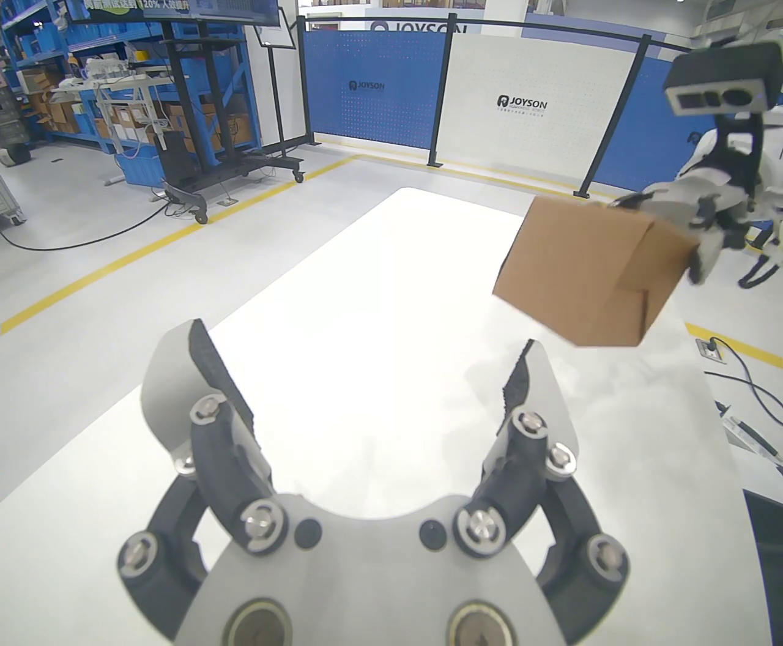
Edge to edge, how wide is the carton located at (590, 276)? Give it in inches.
I'd estimate 4.5in.
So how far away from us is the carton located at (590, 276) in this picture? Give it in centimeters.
Estimated at 17.8cm.
